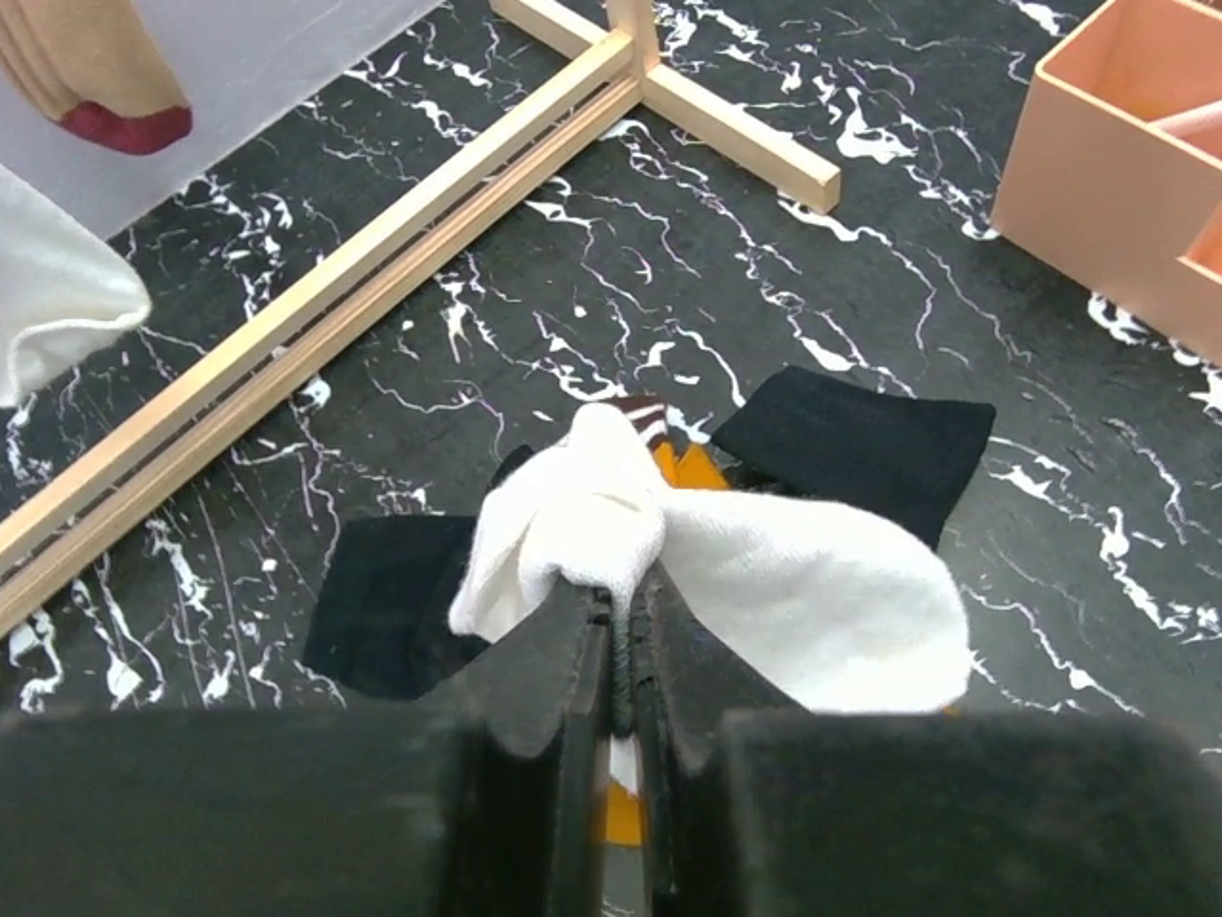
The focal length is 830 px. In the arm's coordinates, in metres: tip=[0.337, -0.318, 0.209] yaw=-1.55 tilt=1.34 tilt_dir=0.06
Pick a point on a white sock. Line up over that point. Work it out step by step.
White sock: at (758, 575)
Spot straight below the gripper: (705, 732)
Offset right in the image ≈ 0.025 m
Offset up in the image ≈ -0.001 m
Image right, in the arm's axes = (cos(yaw), sin(yaw)) = (cos(-1.55), sin(-1.55)) = (0.021, -1.000)
Image up, in the arm's axes = (-sin(yaw), cos(yaw)) = (1.000, 0.021)
Move = offset right × image right + offset up × image up = 0.025 × (0.021, -1.000) + (-0.001) × (1.000, 0.021) = (0.000, -0.025) m
Target = tip + move = (0.337, -0.318) + (0.000, -0.025) = (0.337, -0.343) m
Distance to move = √(0.000² + (-0.025)²) = 0.025 m
Lined up before moving (within 0.02 m)? 0.025 ≥ 0.02, so no
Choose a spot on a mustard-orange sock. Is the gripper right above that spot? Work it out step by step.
Mustard-orange sock: at (692, 465)
Spot straight below the gripper: (705, 732)
Offset right in the image ≈ 0.003 m
Offset up in the image ≈ 0.089 m
Image right, in the arm's axes = (cos(yaw), sin(yaw)) = (cos(-1.55), sin(-1.55)) = (0.021, -1.000)
Image up, in the arm's axes = (-sin(yaw), cos(yaw)) = (1.000, 0.021)
Move = offset right × image right + offset up × image up = 0.003 × (0.021, -1.000) + 0.089 × (1.000, 0.021) = (0.089, -0.001) m
Target = tip + move = (0.337, -0.318) + (0.089, -0.001) = (0.426, -0.319) m
Distance to move = √(0.089² + (-0.001)²) = 0.089 m
Lined up (within 0.02 m)? 0.089 ≥ 0.02, so no
